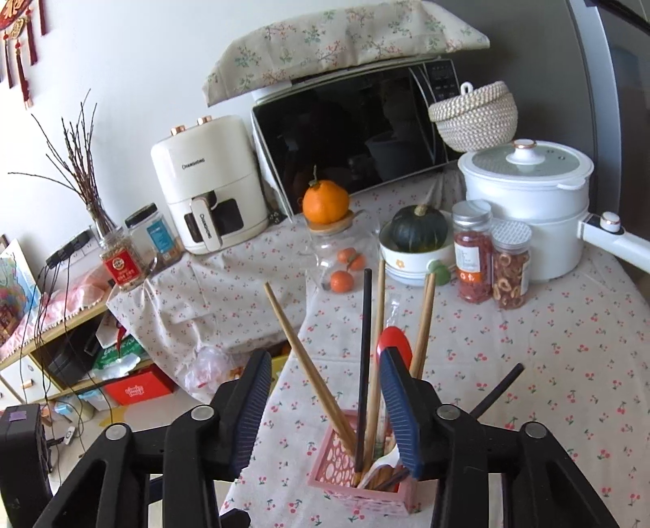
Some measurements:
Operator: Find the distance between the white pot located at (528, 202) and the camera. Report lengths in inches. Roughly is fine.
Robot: ~13 inches
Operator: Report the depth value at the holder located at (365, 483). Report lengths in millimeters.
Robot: ~190 millimeters
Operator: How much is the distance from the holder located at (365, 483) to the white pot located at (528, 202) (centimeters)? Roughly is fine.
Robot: ~38 centimeters
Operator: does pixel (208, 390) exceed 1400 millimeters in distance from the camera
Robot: nope
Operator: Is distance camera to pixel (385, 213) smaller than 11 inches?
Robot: nope
